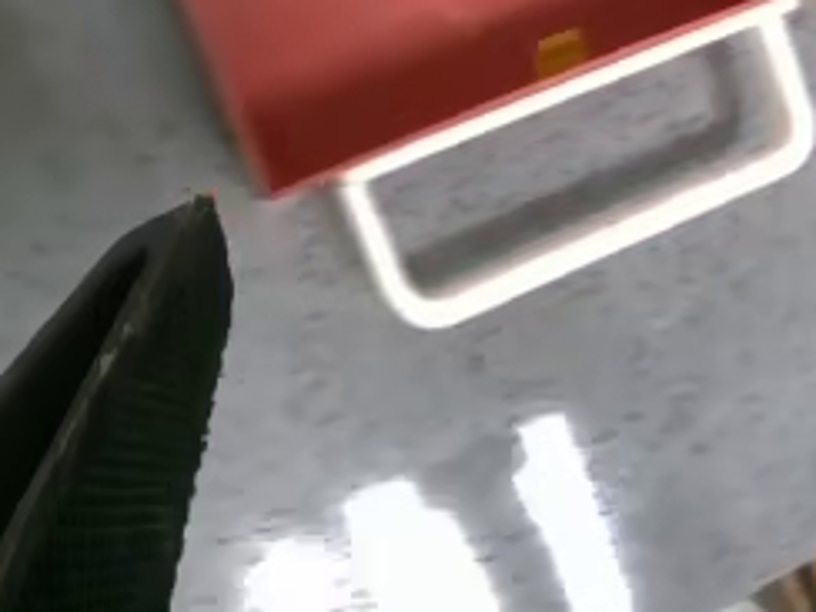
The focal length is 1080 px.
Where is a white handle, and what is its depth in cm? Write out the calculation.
Location: (627, 225)
Edges: (365, 261), (804, 81)
Apparent size = sqrt((804 - 365)**2 + (261 - 81)**2) = 474 px
Physical size ~ 15.2 cm
Distance from the camera = focal length * physical size / apparent size = 1080 * 15.2 / 474 = 34.6 cm
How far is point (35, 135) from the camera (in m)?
0.32
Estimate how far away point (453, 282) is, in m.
0.35
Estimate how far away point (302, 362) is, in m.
0.34
